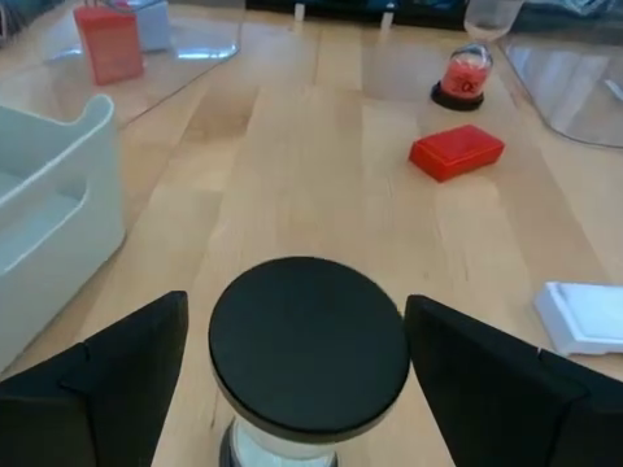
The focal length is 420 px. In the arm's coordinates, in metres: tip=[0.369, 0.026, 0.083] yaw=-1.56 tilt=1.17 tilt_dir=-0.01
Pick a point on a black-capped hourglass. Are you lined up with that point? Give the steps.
Black-capped hourglass: at (306, 344)
Going straight down, the gripper lands at: (294, 310)
Error right in the picture ≈ 0.001 m
Error up in the picture ≈ -0.015 m
Picture right, in the arm's axes = (cos(yaw), sin(yaw)) = (cos(-1.56), sin(-1.56)) = (0.011, -1.000)
Picture up, in the arm's axes = (-sin(yaw), cos(yaw)) = (1.000, 0.011)
Move = error right × picture right + error up × picture up = 0.001 × (0.011, -1.000) + (-0.015) × (1.000, 0.011) = (-0.015, -0.001) m
New position = tip + move = (0.369, 0.026) + (-0.015, -0.001) = (0.354, 0.025) m
Length of the move = √((-0.015)² + (-0.001)²) = 0.015 m
Lined up (within 0.02 m)? 0.015 < 0.02, so yes
